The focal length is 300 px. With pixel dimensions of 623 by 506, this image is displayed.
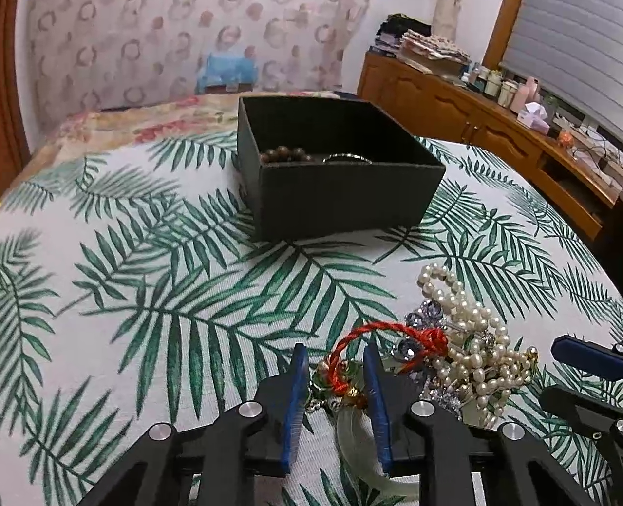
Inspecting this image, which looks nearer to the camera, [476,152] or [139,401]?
[139,401]

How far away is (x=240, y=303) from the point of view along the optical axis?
0.520 ft

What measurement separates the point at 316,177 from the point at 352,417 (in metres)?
0.125

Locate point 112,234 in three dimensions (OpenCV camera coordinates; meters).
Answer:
(-0.142, -0.016, 0.180)

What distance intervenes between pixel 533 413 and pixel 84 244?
1.046ft

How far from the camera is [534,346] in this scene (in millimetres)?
161

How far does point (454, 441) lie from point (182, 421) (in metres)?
0.111

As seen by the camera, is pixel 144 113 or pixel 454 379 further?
pixel 144 113

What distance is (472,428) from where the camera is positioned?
0.218ft

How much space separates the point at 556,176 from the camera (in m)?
0.921

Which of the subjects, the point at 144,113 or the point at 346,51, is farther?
the point at 346,51

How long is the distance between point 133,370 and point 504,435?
6.04 inches

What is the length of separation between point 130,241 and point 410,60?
1.966 m

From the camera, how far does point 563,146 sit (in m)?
0.996

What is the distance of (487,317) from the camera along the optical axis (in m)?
0.149

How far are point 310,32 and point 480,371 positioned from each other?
2.197 m

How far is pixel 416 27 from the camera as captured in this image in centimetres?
155.5

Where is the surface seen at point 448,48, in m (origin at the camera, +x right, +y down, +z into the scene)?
(0.768, -1.236, 1.333)

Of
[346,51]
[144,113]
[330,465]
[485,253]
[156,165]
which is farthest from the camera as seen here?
[346,51]

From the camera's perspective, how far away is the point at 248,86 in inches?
67.61

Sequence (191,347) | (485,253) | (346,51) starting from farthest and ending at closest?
(346,51)
(485,253)
(191,347)

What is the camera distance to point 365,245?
204 mm

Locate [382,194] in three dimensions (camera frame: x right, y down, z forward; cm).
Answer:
(4.6, -3.9, 19.0)
